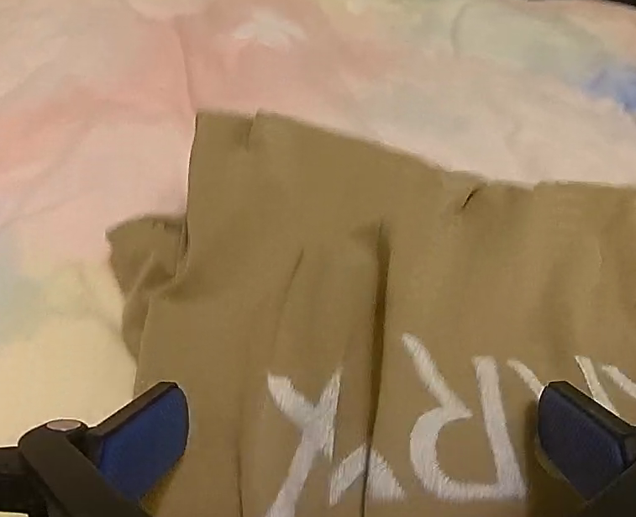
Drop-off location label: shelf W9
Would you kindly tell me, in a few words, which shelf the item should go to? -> Shelf W9
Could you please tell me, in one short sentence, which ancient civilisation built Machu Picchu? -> Machu Picchu was built by the Inca civilisation.
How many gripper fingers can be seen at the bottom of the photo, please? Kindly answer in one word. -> Two
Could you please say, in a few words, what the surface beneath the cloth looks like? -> Soft, blurry pastel patches
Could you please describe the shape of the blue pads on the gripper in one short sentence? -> The blue pads are roughly rectangular with angled edges.
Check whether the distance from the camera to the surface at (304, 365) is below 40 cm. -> yep
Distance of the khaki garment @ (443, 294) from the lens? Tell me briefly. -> Seen from the camera, the khaki garment @ (443, 294) lies at a depth of 19.2 cm.
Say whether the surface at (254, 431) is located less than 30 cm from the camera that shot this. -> yep
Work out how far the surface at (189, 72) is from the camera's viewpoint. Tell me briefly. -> The surface at (189, 72) is at a depth of 36.6 cm.
